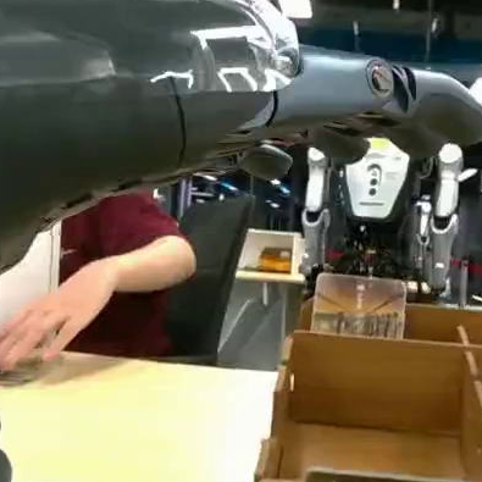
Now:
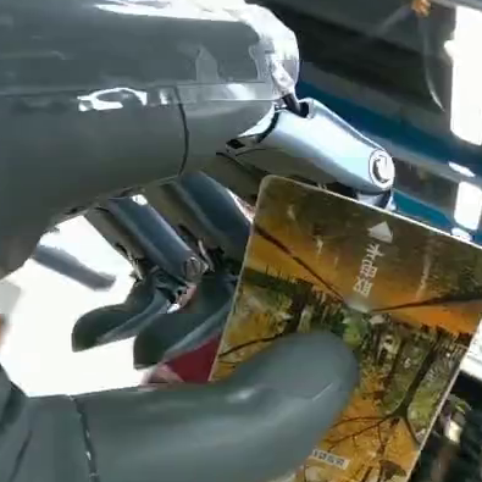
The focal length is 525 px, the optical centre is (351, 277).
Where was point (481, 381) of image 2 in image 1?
[379, 219]
